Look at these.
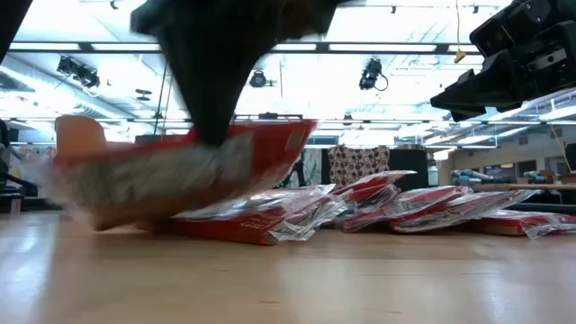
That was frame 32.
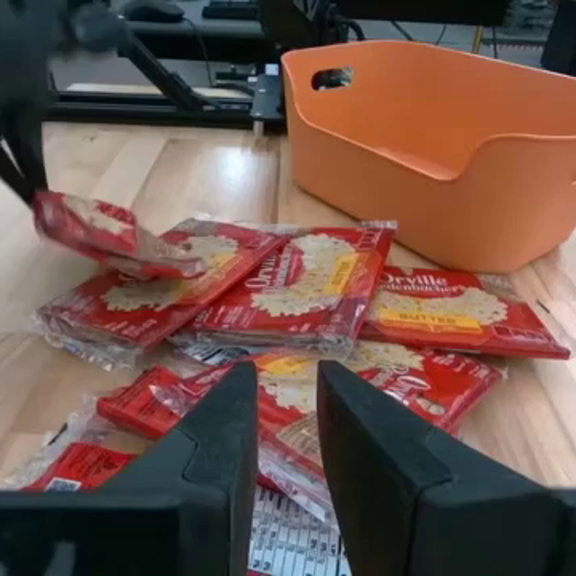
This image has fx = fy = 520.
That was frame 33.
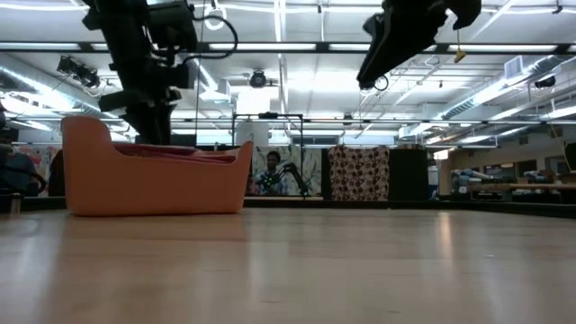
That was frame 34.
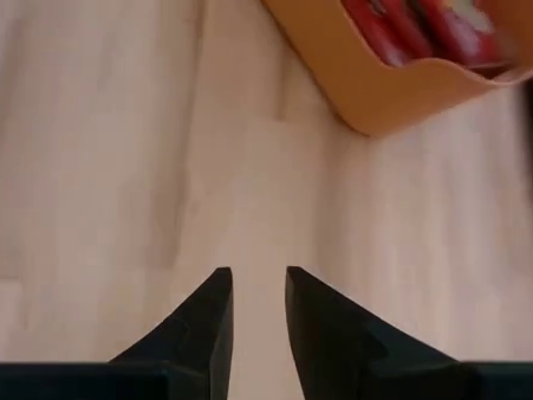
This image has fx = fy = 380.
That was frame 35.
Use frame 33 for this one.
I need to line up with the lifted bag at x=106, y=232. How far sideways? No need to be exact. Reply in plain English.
Looks like 4 inches left.
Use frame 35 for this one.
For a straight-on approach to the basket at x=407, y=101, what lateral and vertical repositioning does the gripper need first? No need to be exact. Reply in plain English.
5 inches right and 1 inch up.
